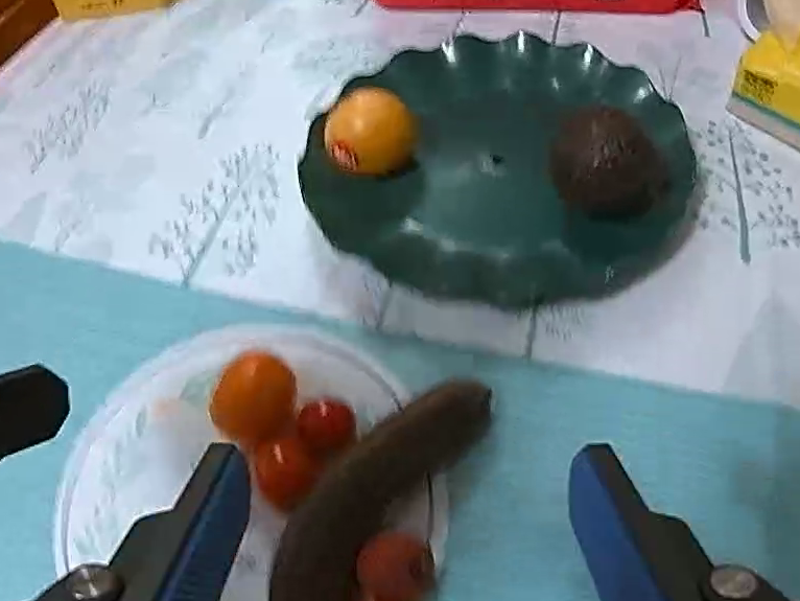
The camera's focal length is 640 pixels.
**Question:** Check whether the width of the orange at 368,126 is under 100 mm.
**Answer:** Yes.

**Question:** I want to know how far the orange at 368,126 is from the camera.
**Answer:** 367 mm.

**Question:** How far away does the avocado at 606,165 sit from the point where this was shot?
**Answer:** 316 mm.

